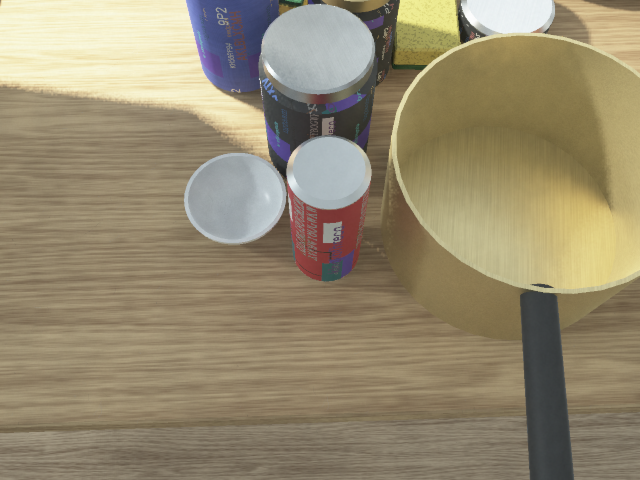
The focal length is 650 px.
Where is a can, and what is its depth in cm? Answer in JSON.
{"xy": [327, 205], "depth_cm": 39.3}
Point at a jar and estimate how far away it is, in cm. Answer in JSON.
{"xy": [316, 79], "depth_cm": 43.2}
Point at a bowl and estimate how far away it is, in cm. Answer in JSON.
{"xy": [235, 198], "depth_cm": 53.8}
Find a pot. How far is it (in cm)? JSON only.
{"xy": [518, 203], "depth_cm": 53.8}
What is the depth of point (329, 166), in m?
0.401
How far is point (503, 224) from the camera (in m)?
0.530
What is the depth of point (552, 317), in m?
0.380
